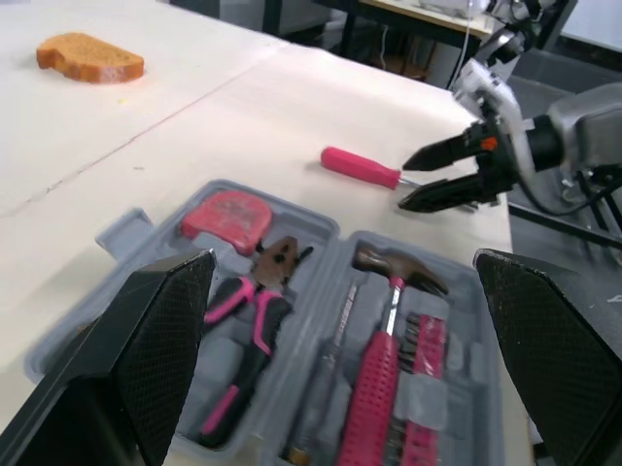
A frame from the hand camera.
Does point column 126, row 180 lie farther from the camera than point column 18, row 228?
yes
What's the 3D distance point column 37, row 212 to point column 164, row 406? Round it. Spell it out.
twenty-nine centimetres
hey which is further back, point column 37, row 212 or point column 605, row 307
point column 37, row 212
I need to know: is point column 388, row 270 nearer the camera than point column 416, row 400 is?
no
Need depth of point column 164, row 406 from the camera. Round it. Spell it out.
seven centimetres
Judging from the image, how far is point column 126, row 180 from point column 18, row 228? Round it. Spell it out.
nine centimetres
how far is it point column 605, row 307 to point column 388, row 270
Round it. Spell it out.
twenty-three centimetres
